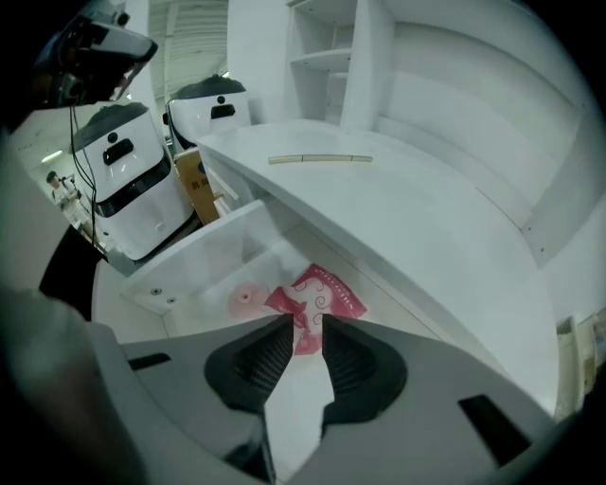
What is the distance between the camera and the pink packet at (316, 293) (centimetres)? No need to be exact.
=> approximately 16 cm
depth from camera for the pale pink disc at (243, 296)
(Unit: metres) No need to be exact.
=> approximately 0.19 m
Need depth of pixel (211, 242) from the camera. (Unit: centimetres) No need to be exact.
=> approximately 16 cm
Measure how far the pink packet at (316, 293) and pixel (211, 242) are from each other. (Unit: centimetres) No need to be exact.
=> approximately 15 cm
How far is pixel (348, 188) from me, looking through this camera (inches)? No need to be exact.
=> approximately 5 in
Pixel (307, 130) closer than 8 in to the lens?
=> no
